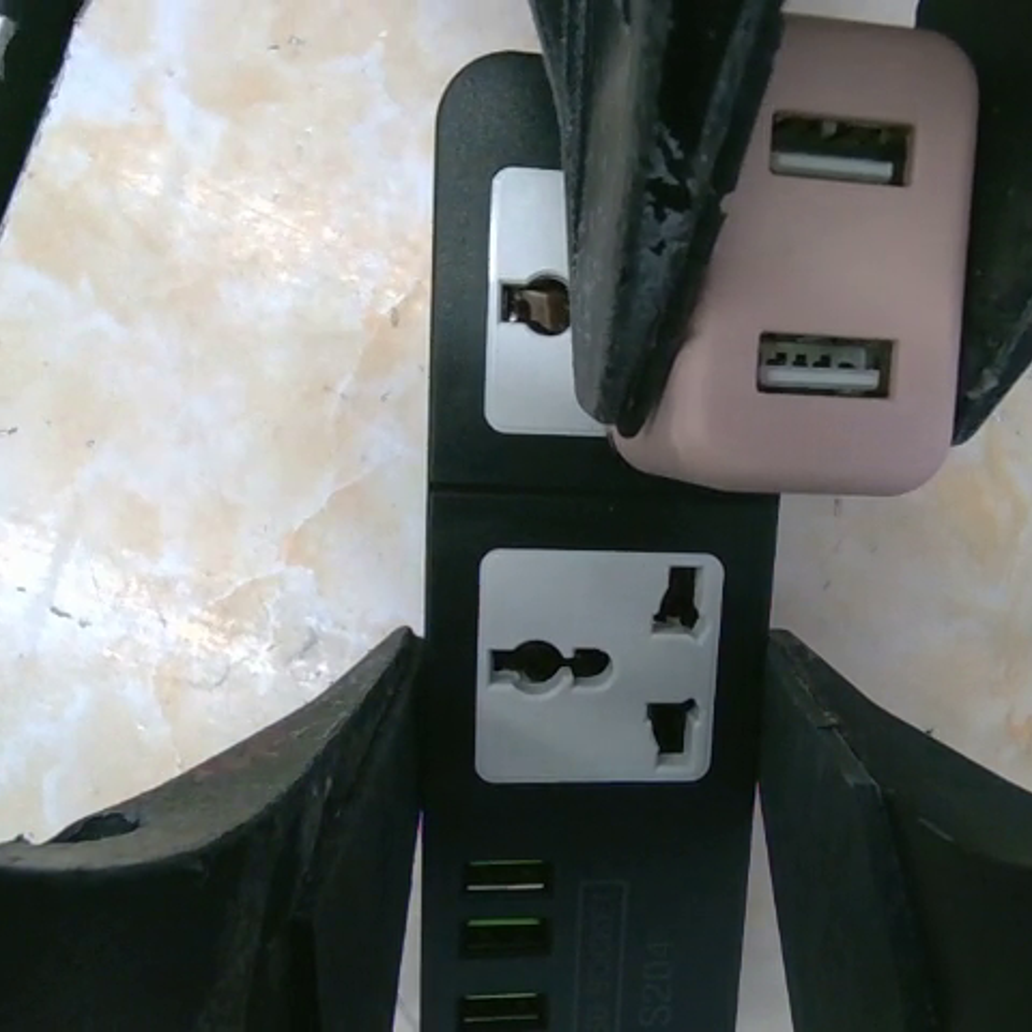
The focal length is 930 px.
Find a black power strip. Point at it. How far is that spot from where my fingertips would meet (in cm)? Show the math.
Where the fingertips would meet: pixel (603, 651), depth: about 14.9 cm
Black power strip: pixel (585, 871), depth: about 13.5 cm
Ahead = object depth - fingertip depth = 13.5 - 14.9 = -1.4 cm
Right of the fingertips: about -0.2 cm
Down from the fingertips: about 3.0 cm
Total distance = sqrt(ahead^2 + right^2 + down^2) = sqrt((-1.4)^2 + (-0.2)^2 + 3.0^2) = 3.3 cm
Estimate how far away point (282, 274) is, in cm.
15.7
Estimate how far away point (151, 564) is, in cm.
16.0
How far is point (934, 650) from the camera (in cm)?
17.8
